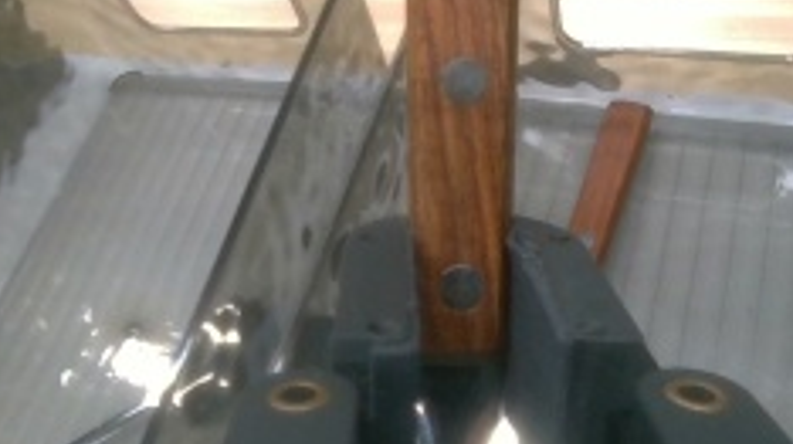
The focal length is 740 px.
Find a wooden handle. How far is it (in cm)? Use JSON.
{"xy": [469, 279], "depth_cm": 8.3}
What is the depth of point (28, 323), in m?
0.30
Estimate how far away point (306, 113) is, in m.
0.23
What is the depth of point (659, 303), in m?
0.24
